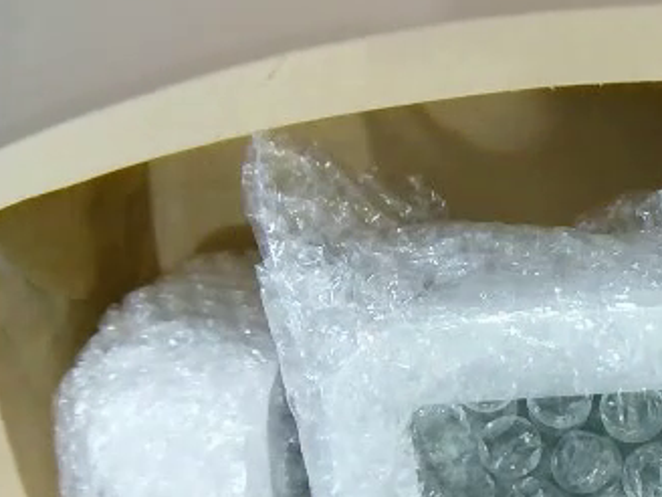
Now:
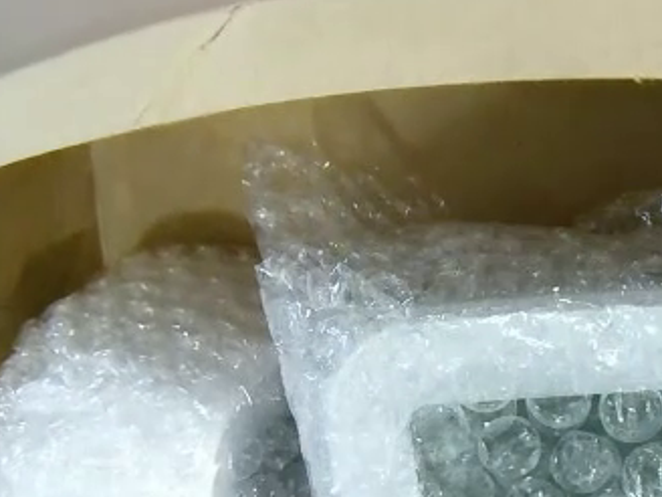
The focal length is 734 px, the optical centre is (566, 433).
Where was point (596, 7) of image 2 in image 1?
[522, 41]
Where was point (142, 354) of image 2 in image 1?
[210, 320]
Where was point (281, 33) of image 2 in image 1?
[316, 71]
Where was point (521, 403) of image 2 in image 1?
moved
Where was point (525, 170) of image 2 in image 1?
[508, 173]
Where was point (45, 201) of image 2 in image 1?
[113, 216]
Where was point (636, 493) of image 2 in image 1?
moved
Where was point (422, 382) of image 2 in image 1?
moved
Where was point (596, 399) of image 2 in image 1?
moved
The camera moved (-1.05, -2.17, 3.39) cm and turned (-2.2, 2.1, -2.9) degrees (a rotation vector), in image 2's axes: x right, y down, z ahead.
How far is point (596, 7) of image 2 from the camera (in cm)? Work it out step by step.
Match in image 1: (522, 41)
Lens distortion: too large to triangulate
Depth ≈ 6.6 cm
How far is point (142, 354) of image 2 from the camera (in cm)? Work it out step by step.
Match in image 1: (210, 320)
Lens distortion: too large to triangulate
Depth ≈ 11.2 cm
